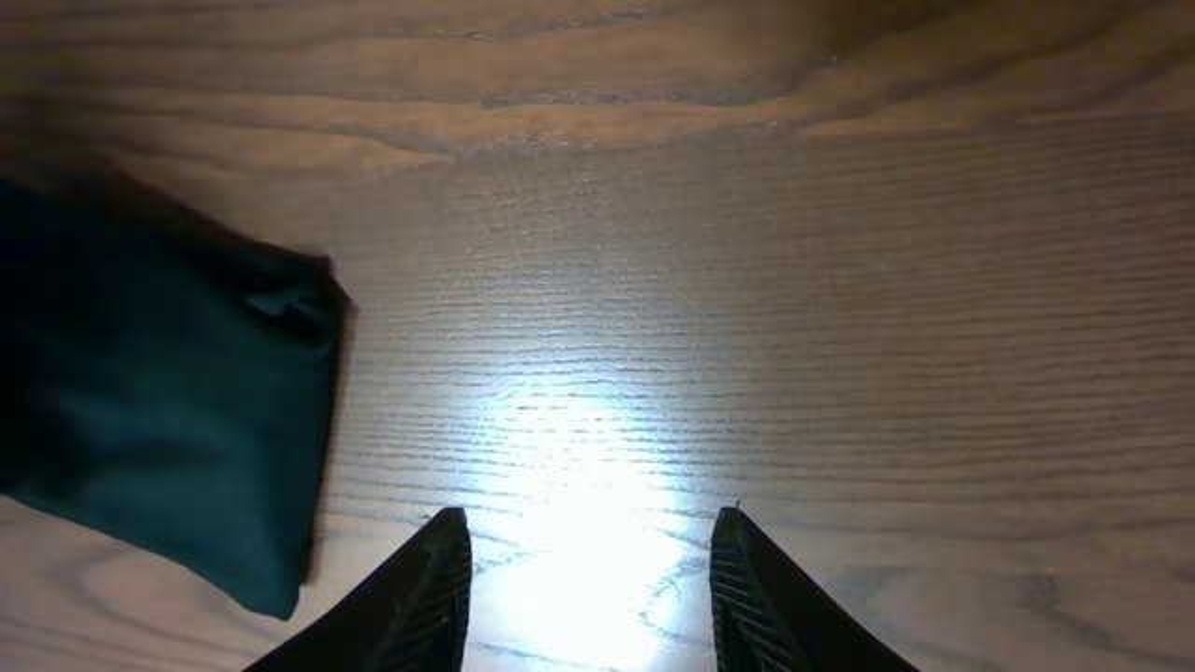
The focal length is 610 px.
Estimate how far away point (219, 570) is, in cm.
30.2
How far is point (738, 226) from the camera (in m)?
0.239
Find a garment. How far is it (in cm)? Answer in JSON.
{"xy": [152, 391], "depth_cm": 27.5}
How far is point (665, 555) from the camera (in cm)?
27.7
